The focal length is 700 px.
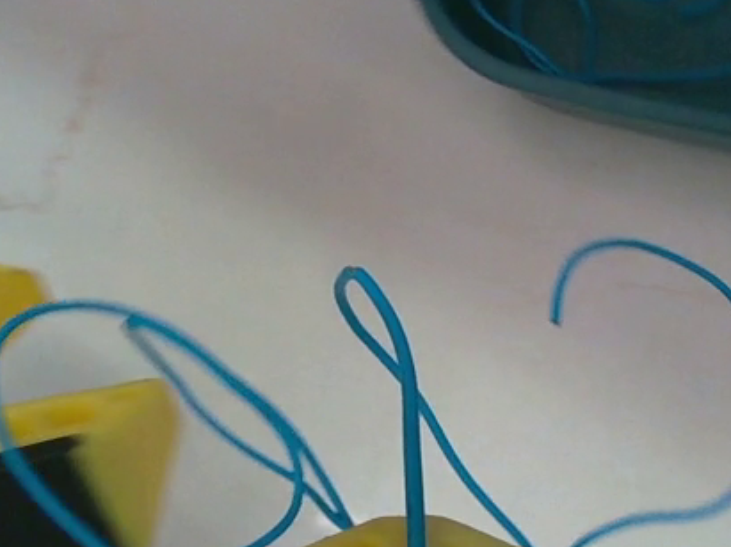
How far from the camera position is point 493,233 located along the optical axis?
258mm

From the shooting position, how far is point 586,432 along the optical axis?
0.239 metres

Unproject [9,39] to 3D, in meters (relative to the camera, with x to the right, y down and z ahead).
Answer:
(-0.177, -0.116, 0.361)

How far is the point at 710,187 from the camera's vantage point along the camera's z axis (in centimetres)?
23.0

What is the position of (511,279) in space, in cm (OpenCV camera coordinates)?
(5.4, 0.2, 25.4)

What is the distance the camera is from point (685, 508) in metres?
0.224

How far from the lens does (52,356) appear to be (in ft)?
1.098

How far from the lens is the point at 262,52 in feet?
0.996

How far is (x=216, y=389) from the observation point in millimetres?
298

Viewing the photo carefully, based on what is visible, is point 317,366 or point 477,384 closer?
point 477,384

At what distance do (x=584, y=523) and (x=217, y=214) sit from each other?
0.192 m

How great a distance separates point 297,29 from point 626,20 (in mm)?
132

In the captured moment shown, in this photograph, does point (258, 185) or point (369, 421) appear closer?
point (369, 421)

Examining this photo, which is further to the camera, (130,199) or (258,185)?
(130,199)

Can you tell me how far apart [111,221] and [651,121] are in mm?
242

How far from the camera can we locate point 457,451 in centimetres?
25.6

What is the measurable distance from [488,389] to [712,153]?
11.2cm
